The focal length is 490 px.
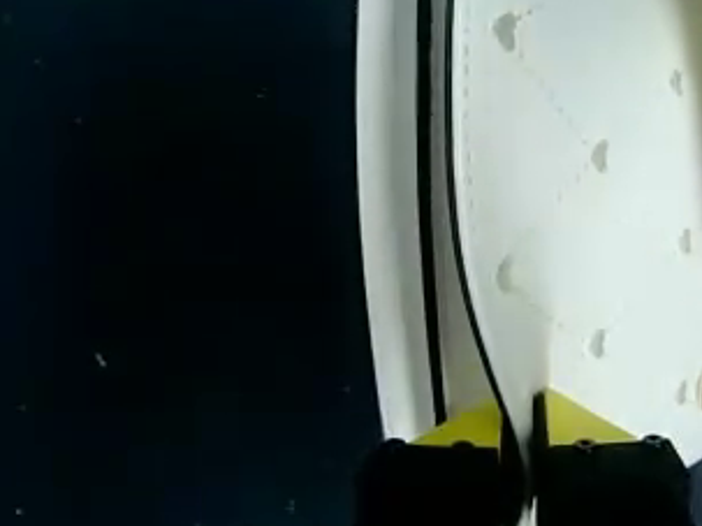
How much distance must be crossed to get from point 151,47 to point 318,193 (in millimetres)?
61

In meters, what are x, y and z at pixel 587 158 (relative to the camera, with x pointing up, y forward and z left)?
(0.025, 0.104, -0.055)

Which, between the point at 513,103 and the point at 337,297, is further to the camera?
the point at 337,297

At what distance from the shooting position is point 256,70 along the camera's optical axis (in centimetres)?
12.1

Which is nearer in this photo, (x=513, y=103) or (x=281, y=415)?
(x=513, y=103)

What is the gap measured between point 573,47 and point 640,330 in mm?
80

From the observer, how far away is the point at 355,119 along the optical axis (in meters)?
0.129

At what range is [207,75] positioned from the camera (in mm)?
118

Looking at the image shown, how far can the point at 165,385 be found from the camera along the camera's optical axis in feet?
0.391

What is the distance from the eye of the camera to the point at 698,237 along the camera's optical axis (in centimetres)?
12.3

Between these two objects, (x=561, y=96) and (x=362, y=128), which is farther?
(x=362, y=128)

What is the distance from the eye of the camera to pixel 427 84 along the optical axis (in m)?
0.128

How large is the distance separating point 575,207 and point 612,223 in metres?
0.015

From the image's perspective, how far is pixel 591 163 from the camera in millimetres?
105

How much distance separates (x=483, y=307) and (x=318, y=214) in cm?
5.1

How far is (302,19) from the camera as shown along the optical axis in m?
0.122

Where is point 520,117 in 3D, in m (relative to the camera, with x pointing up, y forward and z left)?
(0.031, 0.095, -0.035)

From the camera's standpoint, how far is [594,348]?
0.112 meters

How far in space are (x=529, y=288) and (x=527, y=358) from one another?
0.63 inches

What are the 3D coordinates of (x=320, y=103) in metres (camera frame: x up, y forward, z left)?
(0.041, 0.125, 0.009)

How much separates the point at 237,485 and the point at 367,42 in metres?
0.127
